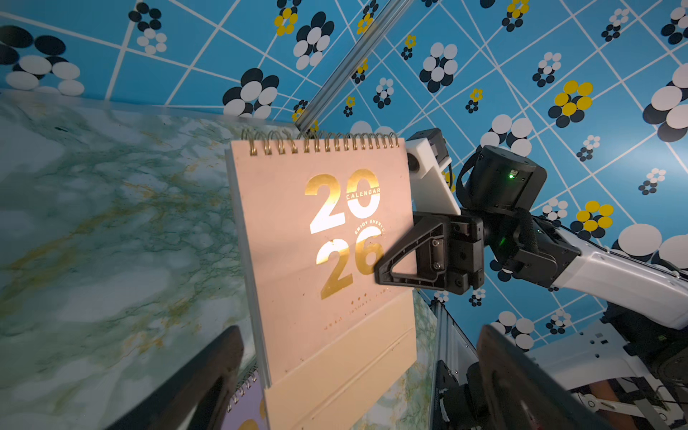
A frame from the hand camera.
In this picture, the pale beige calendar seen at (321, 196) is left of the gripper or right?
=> left
